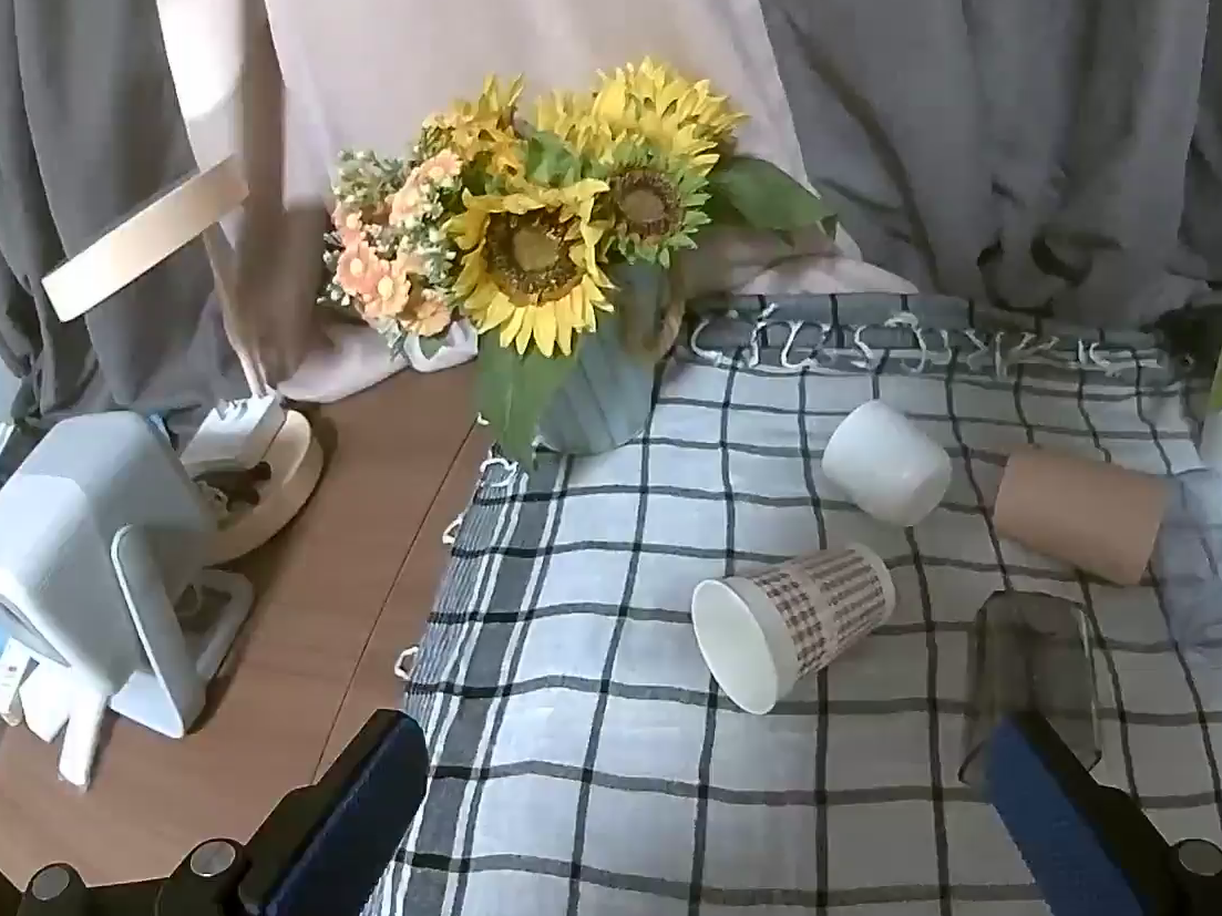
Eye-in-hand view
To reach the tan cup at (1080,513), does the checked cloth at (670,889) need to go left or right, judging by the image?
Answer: right
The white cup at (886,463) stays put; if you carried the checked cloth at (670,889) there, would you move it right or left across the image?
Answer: right
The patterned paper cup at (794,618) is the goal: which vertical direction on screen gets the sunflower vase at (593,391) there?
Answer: down
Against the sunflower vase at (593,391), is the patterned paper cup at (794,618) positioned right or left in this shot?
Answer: right
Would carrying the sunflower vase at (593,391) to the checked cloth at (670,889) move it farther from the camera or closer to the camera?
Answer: closer
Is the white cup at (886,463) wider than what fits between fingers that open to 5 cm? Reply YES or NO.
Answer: YES
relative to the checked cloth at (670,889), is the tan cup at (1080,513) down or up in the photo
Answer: up
